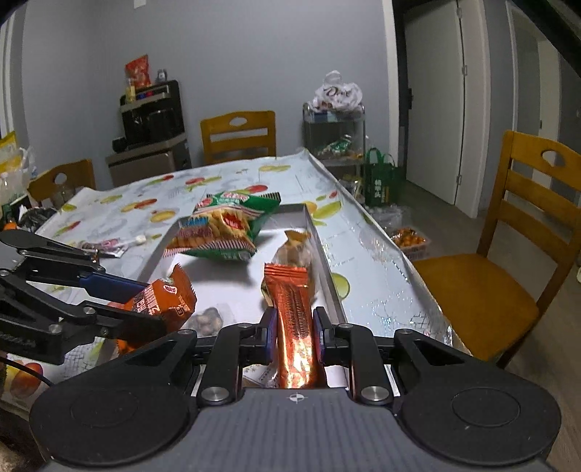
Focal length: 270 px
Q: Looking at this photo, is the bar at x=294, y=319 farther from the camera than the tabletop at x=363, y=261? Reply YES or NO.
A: NO.
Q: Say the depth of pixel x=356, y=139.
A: 148 centimeters.
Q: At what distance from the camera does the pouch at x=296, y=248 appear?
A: 22 centimeters.
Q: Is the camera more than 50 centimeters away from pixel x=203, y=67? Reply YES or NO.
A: YES.
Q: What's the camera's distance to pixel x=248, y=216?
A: 31 centimeters.
